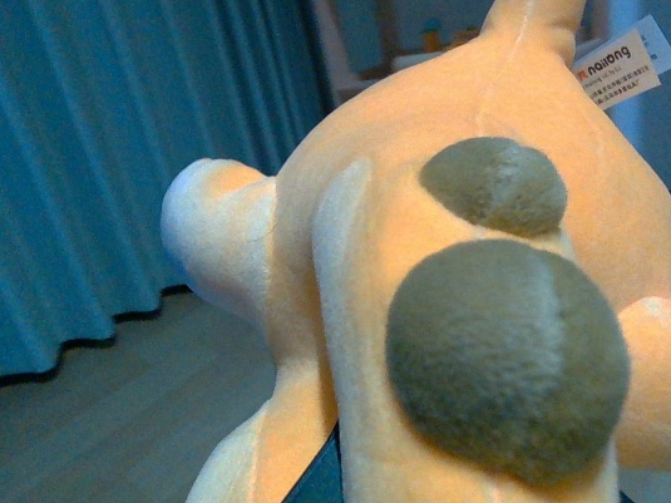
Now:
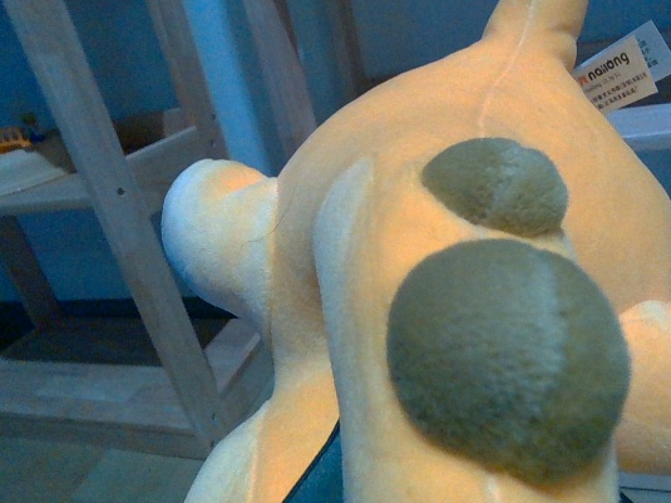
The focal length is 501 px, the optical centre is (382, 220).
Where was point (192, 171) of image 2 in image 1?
[191, 170]
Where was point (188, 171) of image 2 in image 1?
[187, 170]
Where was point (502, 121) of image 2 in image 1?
[501, 119]
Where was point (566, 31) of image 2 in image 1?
[565, 26]
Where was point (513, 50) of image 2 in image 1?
[512, 49]
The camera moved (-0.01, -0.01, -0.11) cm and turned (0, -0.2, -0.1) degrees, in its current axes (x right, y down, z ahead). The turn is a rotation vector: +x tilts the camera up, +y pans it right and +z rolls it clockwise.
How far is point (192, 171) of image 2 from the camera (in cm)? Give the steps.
Match in image 1: (191, 170)
Lens distortion: small
With the camera's turn undone = (191, 170) rotated by (0, 0.2, 0.1) degrees = (193, 170)
Disparity in x = 193 − 192 = 1 px, too small to triangulate
Depth ≈ 17.0 cm
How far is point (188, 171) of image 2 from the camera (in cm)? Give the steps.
Match in image 1: (187, 170)
Lens distortion: small
With the camera's turn undone = (187, 170) rotated by (0, 0.2, 0.1) degrees = (189, 170)
Disparity in x = 189 − 188 = 1 px, too small to triangulate
Depth ≈ 17.2 cm
